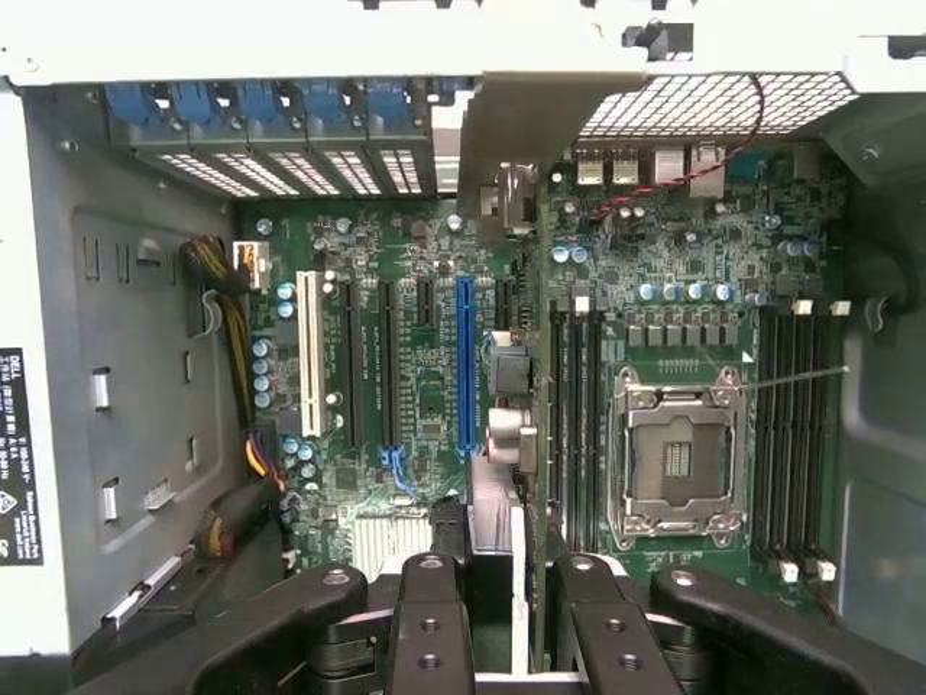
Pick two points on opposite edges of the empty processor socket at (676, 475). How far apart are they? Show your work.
Real span ~ 8.4 cm
Edge pixels: (675, 383), (677, 534)
Span in the image = sqrt((677 - 675)**2 + (534 - 383)**2) = 151 px
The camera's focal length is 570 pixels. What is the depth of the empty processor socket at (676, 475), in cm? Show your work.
Depth = focal length * real span / span in the image = 570 * 8.4 / 151 = 31.7 cm
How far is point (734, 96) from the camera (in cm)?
21.3
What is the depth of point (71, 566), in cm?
17.1
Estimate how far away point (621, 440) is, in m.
0.311
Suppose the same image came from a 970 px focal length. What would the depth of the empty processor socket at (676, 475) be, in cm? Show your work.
Depth = focal length * real span / span in the image = 970 * 8.4 / 151 = 54.0 cm
